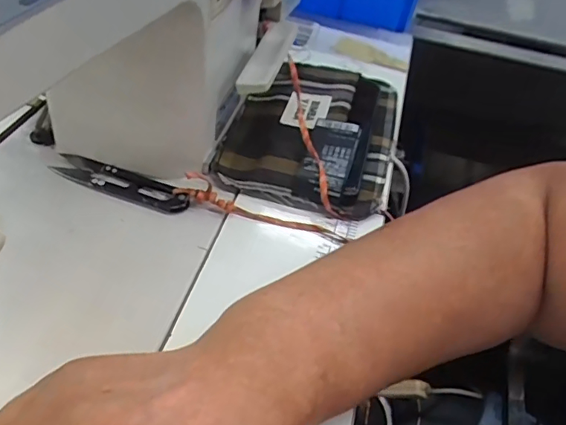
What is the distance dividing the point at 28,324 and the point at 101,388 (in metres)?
0.117

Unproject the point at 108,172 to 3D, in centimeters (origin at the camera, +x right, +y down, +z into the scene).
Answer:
(-12.4, -2.8, 37.0)

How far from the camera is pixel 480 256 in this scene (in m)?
0.279

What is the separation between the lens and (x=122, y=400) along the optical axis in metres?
0.191

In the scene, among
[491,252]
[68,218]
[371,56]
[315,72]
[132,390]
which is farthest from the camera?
[371,56]

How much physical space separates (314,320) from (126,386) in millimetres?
83

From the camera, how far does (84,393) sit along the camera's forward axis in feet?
0.625

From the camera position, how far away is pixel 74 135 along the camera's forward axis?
14.25 inches

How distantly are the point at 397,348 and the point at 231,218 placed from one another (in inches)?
6.13

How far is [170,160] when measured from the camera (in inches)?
14.33

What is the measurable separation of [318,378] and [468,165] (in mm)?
1167

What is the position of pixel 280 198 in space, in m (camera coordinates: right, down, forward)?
(-0.002, -0.010, 0.371)

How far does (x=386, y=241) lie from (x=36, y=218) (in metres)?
0.223

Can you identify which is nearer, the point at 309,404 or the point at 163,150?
the point at 309,404

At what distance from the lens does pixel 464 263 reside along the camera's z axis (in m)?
0.274

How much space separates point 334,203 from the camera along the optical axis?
0.368 meters

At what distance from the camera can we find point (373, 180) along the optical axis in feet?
1.324

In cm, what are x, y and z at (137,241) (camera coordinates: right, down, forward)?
(-9.5, 1.9, 34.1)

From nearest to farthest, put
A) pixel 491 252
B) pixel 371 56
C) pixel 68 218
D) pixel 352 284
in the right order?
pixel 352 284
pixel 491 252
pixel 68 218
pixel 371 56

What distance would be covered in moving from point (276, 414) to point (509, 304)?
0.144 m

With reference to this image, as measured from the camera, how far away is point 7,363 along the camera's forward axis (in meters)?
0.265

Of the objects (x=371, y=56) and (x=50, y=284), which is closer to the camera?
(x=50, y=284)
